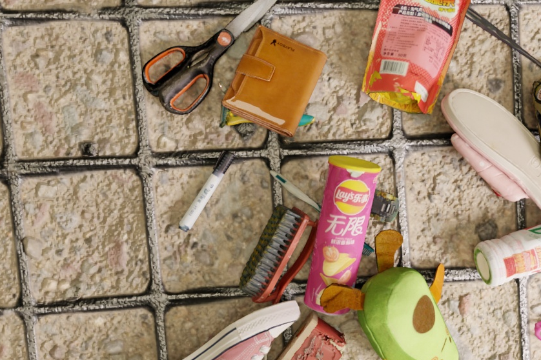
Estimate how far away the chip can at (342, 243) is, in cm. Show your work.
Edge pixels: (351, 156), (322, 312)
Real size across the line of sight ≈ 21.8 cm
Apparent size = √((351 − 322)² + (312 − 156)²) = 159 px
Focal length ≈ 590 px
Distance = focal length × real size ÷ apparent size = 590 × 21.8 ÷ 159 = 80.9 cm
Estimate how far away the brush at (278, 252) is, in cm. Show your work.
Edge pixels: (301, 210), (254, 302)
Real size across the line of sight ≈ 14.6 cm
Apparent size = √((301 − 254)² + (302 − 210)²) = 103 px
Distance = focal length × real size ÷ apparent size = 590 × 14.6 ÷ 103 = 83.6 cm
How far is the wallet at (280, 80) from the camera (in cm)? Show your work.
Edge pixels: (291, 38), (254, 123)
Real size across the line of sight ≈ 12.8 cm
Apparent size = √((291 − 254)² + (123 − 38)²) = 93 px
Distance = focal length × real size ÷ apparent size = 590 × 12.8 ÷ 93 = 81.2 cm
